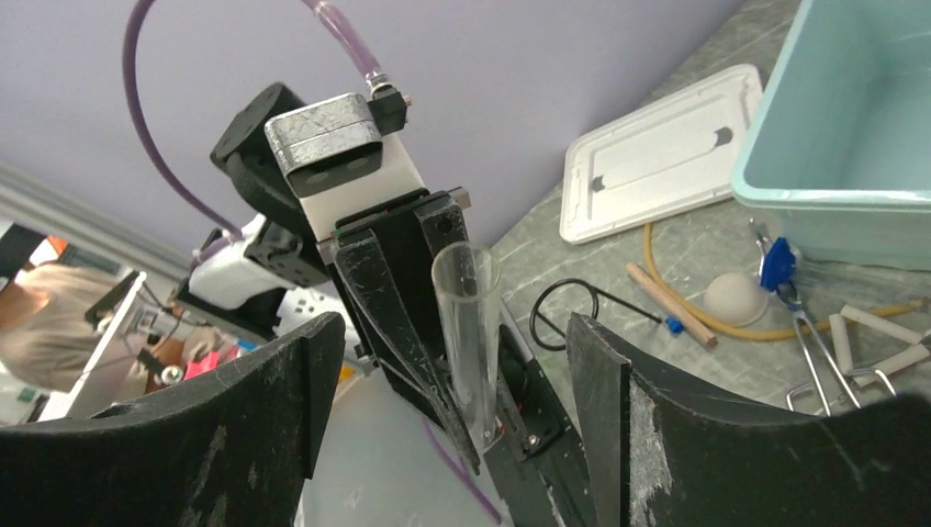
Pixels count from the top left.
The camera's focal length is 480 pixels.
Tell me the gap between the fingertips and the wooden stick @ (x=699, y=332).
Something like 436mm.

